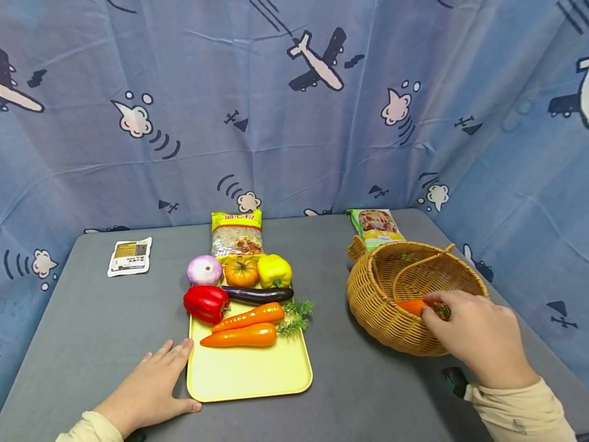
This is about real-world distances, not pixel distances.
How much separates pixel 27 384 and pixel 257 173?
67.1 centimetres

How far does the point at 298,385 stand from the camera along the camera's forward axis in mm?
517

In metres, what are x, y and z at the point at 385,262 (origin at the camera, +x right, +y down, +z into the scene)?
(0.206, 0.108, 0.722)

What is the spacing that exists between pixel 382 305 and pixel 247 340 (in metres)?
0.257

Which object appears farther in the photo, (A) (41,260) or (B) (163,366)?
(A) (41,260)

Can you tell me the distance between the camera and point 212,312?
55.7cm

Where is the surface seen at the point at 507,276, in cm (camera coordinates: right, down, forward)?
(46.3, 13.4, 72.9)

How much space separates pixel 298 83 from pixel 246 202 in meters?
0.356

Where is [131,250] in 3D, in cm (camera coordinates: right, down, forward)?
(-41.3, 8.3, 69.1)

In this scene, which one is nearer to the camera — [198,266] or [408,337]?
[408,337]

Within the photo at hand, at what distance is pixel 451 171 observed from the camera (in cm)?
83.2

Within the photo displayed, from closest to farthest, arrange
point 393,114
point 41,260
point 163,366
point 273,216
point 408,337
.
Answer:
point 163,366 < point 408,337 < point 41,260 < point 393,114 < point 273,216

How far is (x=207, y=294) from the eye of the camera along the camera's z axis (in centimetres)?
56.7

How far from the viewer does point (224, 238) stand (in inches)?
28.58

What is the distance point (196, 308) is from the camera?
56.0cm

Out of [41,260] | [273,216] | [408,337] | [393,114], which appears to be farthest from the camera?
[273,216]

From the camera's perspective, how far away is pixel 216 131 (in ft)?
2.181

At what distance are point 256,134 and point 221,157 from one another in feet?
0.351

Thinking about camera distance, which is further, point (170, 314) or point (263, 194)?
point (263, 194)

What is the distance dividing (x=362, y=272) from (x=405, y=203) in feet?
1.574

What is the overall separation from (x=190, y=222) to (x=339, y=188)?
1.432ft

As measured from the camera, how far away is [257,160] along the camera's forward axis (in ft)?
2.429

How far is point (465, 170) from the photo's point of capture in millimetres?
810
